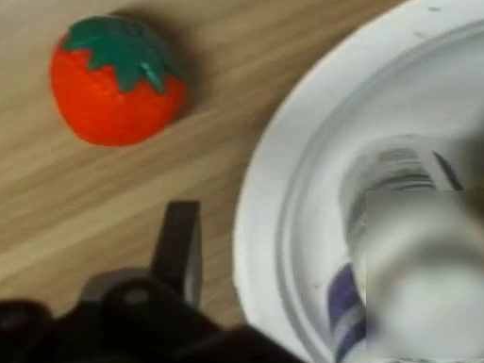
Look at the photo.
Once the photo is flipped top to bottom, which side of the frame holds the white plate at pixel (x=411, y=78), right or left?
Options: right | left
=> right
After spinning the image a full circle, would the white plate at pixel (x=411, y=78) lie right or left of centre?
Options: left | right
=> right
